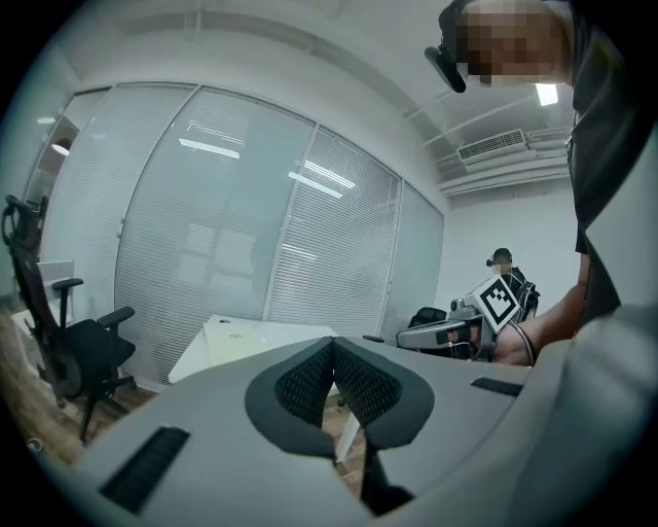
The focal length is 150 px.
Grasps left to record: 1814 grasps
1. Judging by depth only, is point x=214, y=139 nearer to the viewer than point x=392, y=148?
Yes
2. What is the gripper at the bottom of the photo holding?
The gripper isn't holding anything that can be seen.
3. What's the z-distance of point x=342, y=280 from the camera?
Around 119.4 cm
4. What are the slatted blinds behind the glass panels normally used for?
They are normally used to block light and give privacy.
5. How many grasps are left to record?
There are 1814 grasps left to record.
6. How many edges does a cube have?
A cube has 12 edges.
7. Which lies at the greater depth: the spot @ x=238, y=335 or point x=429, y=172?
Point x=429, y=172
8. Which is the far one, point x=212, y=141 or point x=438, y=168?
Point x=438, y=168
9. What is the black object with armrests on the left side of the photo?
It is an office chair.
